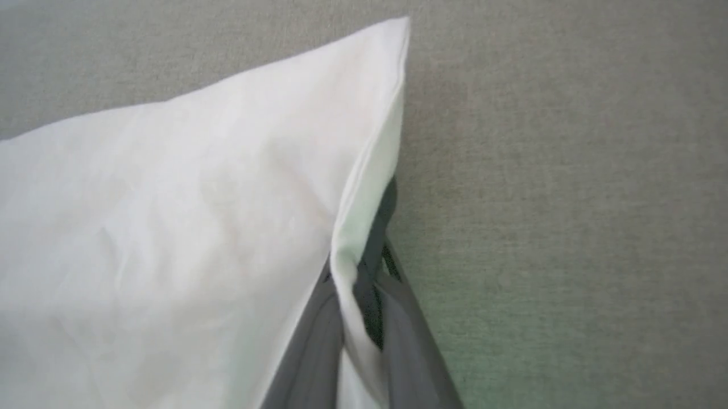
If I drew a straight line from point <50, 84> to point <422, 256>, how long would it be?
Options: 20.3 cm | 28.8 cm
28.8 cm
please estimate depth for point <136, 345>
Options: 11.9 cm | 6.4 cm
11.9 cm
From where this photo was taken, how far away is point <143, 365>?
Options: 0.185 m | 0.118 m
0.118 m
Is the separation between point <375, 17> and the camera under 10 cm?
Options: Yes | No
No
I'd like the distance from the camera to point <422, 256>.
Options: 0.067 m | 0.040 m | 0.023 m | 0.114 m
0.114 m
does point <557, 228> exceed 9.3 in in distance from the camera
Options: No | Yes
No
